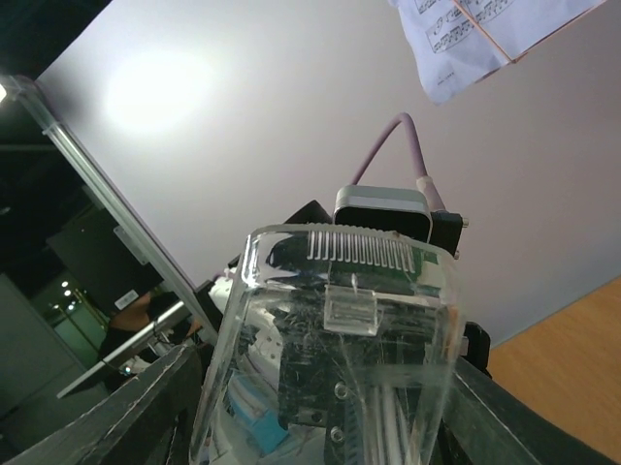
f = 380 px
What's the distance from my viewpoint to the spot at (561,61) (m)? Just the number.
0.64
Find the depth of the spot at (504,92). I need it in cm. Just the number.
66
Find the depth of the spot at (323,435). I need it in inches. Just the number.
3
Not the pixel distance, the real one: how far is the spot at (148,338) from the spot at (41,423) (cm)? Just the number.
325
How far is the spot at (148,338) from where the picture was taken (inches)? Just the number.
38
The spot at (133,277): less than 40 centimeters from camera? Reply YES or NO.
NO.
